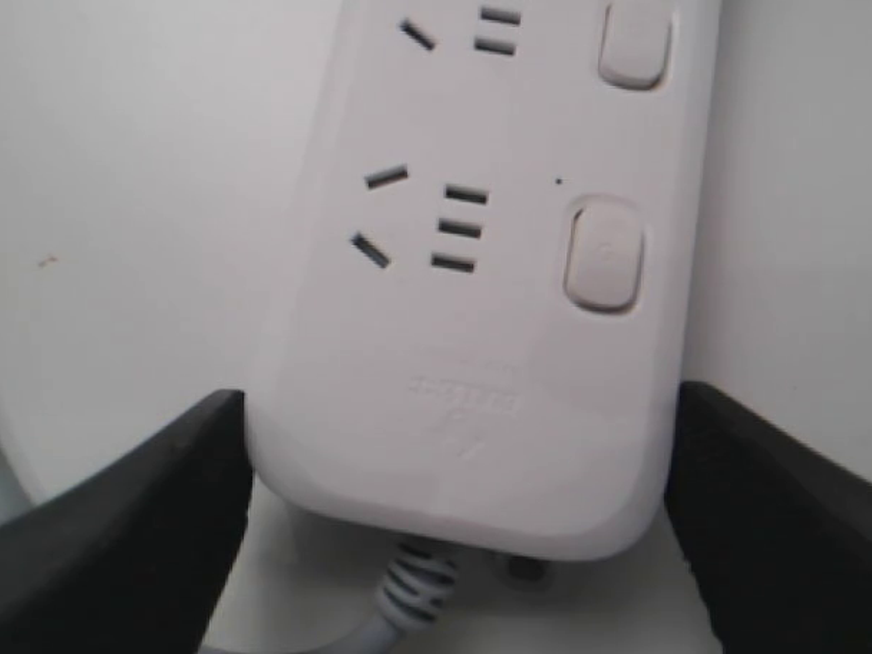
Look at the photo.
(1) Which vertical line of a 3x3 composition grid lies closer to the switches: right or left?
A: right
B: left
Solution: A: right
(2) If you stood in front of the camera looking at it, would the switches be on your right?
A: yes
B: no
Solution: B: no
